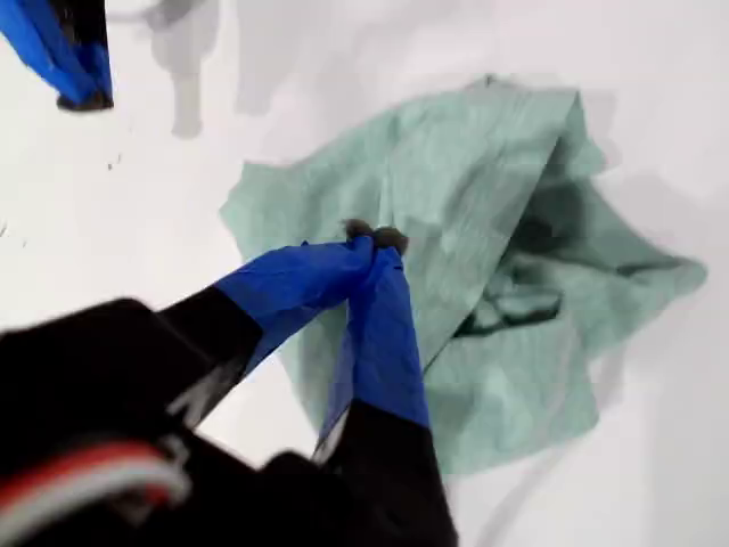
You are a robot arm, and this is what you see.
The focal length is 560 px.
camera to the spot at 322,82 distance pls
I'd say 29.1 centimetres.
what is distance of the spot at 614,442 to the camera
About 25.1 centimetres from the camera.
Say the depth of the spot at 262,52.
Close to 29.9 centimetres.
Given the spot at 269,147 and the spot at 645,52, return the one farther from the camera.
My answer is the spot at 269,147.
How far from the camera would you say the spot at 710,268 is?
About 24.6 centimetres from the camera.
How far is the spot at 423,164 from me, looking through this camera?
24.5 centimetres from the camera.
